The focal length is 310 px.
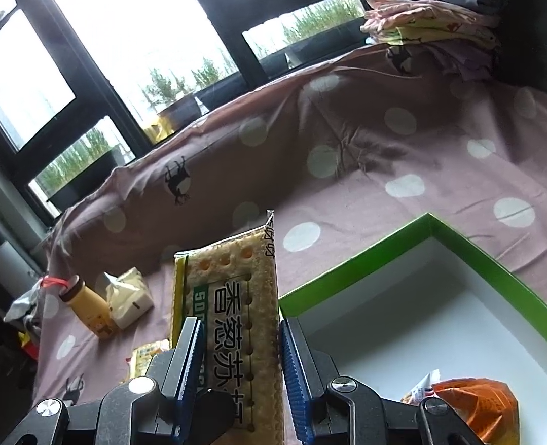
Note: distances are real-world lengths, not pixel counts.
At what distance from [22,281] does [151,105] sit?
97.5 cm

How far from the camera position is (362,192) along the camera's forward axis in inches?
21.22

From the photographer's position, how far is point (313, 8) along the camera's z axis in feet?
3.893

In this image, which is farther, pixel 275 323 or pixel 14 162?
pixel 14 162

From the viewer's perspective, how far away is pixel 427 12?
0.497 m

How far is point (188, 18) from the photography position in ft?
3.620

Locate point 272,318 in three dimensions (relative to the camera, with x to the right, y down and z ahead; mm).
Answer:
(0, 36, 113)

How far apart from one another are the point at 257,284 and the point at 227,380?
3.9 cm

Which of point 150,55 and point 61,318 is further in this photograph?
point 150,55

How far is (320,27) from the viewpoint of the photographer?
1.242 m

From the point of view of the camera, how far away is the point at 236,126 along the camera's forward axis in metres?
0.683

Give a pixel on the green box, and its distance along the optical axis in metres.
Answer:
(490,264), 0.237 metres

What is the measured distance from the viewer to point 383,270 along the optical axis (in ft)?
1.118

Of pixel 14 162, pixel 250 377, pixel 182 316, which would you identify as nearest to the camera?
pixel 250 377

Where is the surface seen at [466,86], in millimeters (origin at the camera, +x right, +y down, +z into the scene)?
(435, -306, 551)

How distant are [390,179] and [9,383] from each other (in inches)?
93.70

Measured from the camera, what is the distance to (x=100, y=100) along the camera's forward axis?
110.7 cm

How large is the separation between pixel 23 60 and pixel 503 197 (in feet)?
5.732
